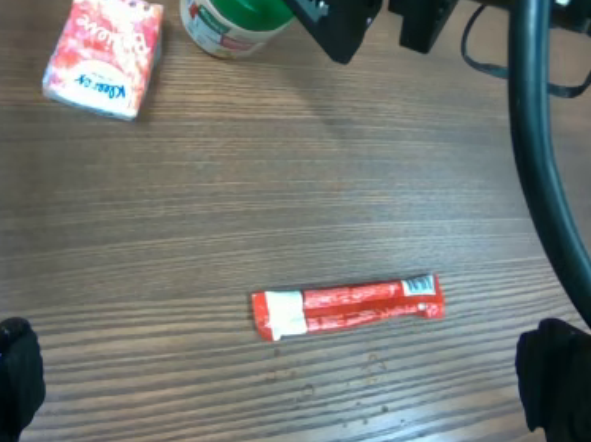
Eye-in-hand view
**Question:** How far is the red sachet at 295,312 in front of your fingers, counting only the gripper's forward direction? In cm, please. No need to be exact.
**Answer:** 20 cm forward.

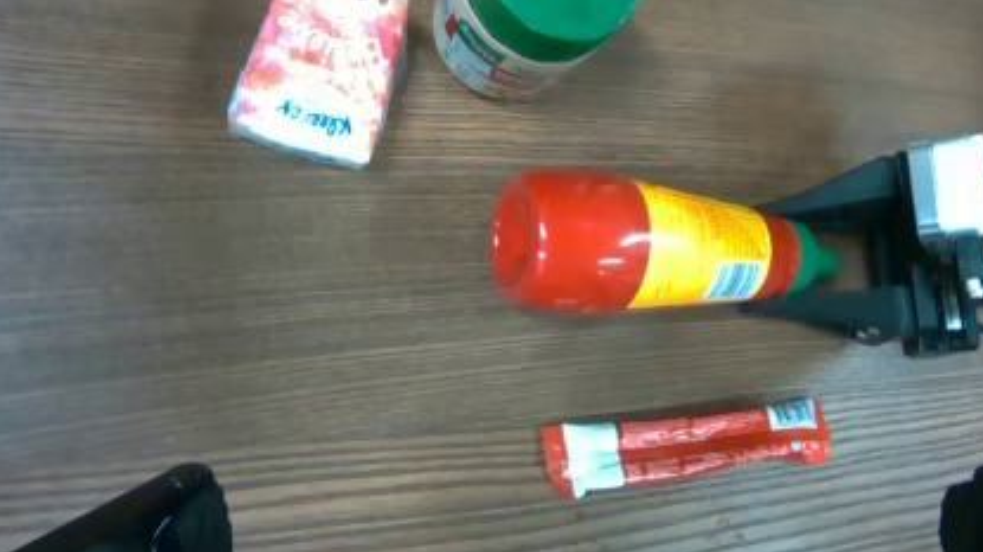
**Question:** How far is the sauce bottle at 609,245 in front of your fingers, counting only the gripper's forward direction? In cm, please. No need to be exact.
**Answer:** 20 cm forward.

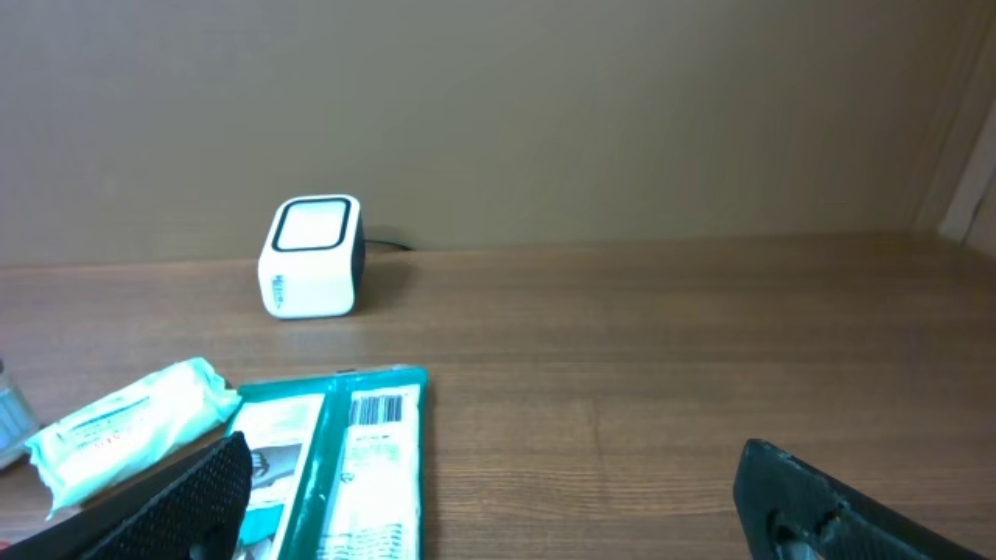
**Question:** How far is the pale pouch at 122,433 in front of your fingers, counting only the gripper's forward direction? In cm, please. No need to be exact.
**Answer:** 18 cm forward.

